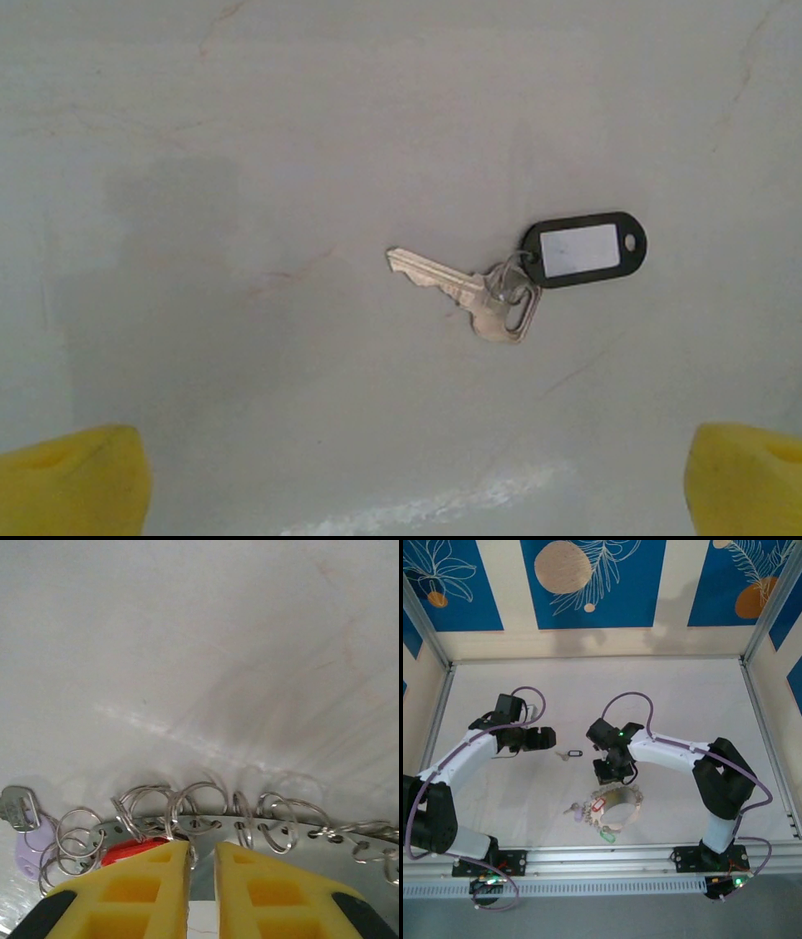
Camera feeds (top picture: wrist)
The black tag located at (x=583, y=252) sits 13.2cm from the gripper's fingertips.
